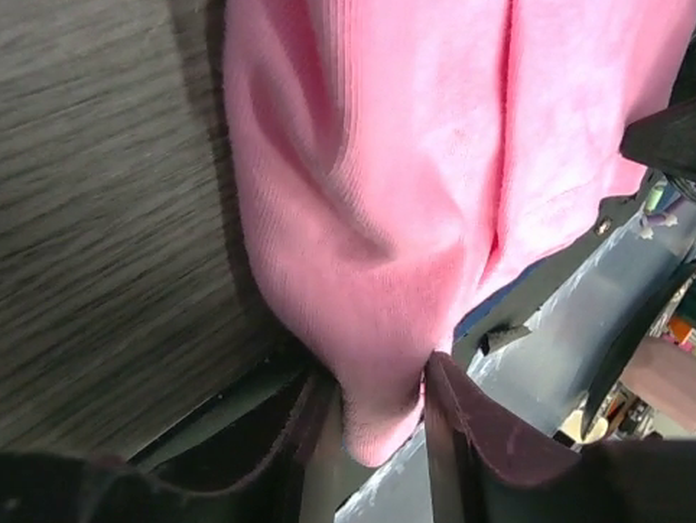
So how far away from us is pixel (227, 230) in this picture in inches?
4.0 inches.
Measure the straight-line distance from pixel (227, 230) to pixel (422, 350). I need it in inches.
2.2 inches.
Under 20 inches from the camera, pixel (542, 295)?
Yep.
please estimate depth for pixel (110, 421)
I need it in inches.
4.1 inches.
